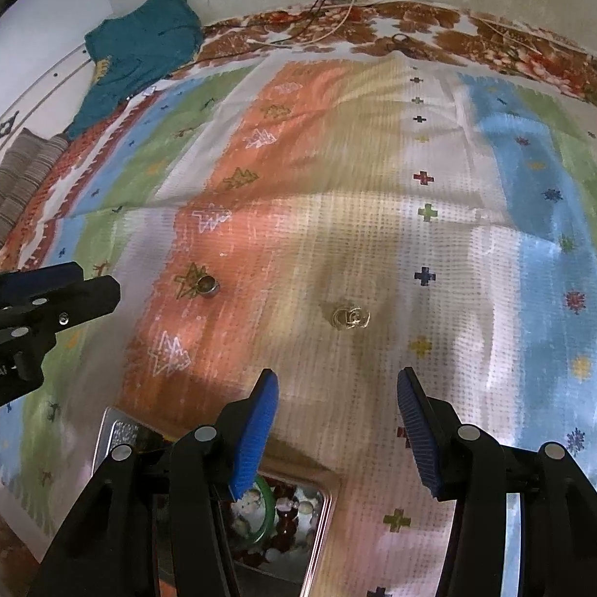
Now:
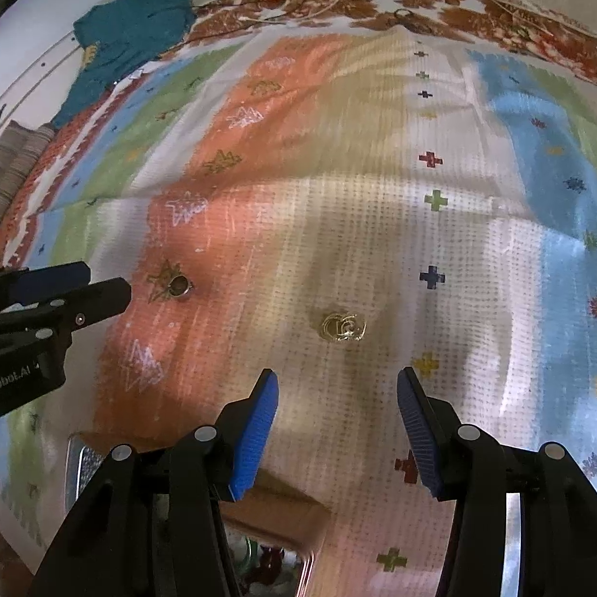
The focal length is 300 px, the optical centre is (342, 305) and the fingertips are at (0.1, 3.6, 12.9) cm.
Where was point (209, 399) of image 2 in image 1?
[234, 380]
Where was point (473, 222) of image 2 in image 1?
[459, 230]
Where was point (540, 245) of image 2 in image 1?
[519, 248]
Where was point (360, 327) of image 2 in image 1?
[364, 316]
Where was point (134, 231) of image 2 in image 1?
[161, 237]
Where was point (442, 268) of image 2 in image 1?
[433, 268]
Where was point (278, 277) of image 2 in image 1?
[295, 277]
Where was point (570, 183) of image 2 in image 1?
[547, 194]
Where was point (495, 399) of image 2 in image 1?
[481, 376]
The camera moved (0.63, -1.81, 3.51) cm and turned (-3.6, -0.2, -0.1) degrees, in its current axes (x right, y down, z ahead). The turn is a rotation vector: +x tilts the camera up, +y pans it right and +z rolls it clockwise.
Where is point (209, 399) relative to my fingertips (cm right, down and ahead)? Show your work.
Same point in image 1: (234, 380)
Lens distortion: too large to triangulate
Depth ≈ 17.0 cm
Right of the camera ≈ -8.4 cm
Down from the camera ≈ 5.9 cm
From the fingertips = (right, down, depth) − fingertips = (-8.4, 5.9, 17.0) − (0.1, 3.6, 12.9) = (-8.5, 2.3, 4.1) cm
Is that point where the fingertips would close? no
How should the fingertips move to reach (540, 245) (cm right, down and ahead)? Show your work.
Same point in image 1: (519, 248)
Lens distortion: too large to triangulate
Depth ≈ 17.9 cm
Right of the camera ≈ 14.4 cm
Down from the camera ≈ -4.3 cm
From the fingertips = (right, down, depth) − fingertips = (14.4, -4.3, 17.9) − (0.1, 3.6, 12.9) = (14.3, -7.9, 5.0) cm
Is that point where the fingertips would close? no
